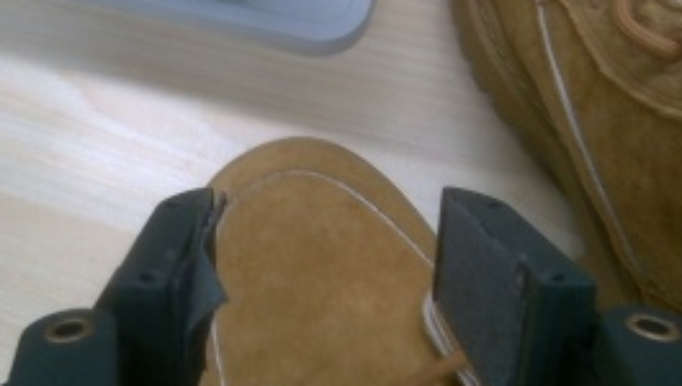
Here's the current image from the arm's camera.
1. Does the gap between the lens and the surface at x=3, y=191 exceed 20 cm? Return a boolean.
true
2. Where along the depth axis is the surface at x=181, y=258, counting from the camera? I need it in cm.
7.8 cm
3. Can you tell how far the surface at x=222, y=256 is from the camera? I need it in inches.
7.0 in
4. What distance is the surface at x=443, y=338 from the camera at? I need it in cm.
15.5 cm
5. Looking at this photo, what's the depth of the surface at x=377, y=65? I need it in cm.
26.8 cm
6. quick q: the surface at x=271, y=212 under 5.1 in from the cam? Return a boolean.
false
